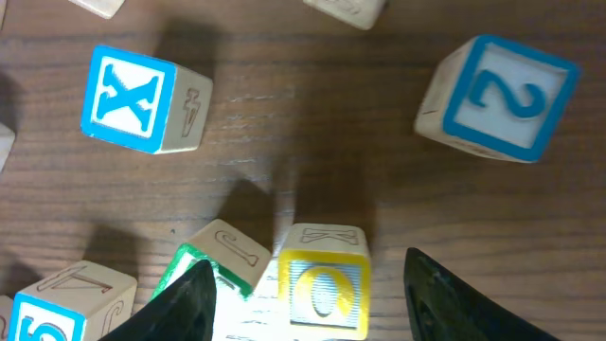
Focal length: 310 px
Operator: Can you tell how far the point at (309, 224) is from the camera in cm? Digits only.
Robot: 12.8
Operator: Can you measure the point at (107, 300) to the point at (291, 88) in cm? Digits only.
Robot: 11.5
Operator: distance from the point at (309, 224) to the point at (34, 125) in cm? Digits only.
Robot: 13.5
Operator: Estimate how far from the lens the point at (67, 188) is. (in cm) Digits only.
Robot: 14.3
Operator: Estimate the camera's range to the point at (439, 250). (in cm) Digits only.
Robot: 12.7
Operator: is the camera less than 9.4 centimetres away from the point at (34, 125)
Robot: no
